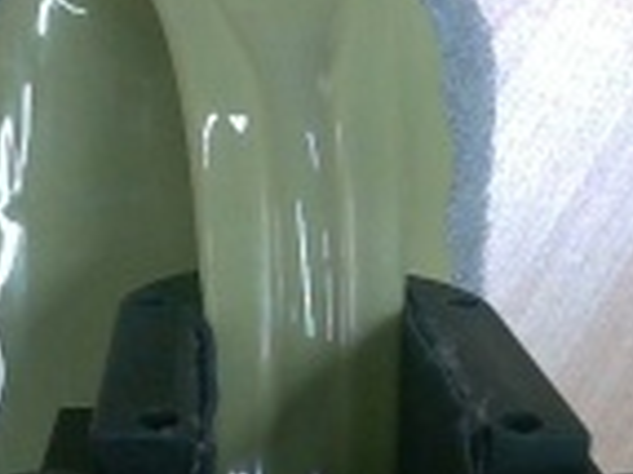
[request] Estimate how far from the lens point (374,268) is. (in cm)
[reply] 10.0 cm.
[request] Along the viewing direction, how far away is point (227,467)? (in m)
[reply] 0.092 m.
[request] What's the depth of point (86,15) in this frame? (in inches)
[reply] 4.4 in.
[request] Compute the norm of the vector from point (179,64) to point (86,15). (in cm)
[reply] 2.1 cm.
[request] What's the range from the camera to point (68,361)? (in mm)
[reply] 117 mm.
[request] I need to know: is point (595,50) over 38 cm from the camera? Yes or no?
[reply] No.
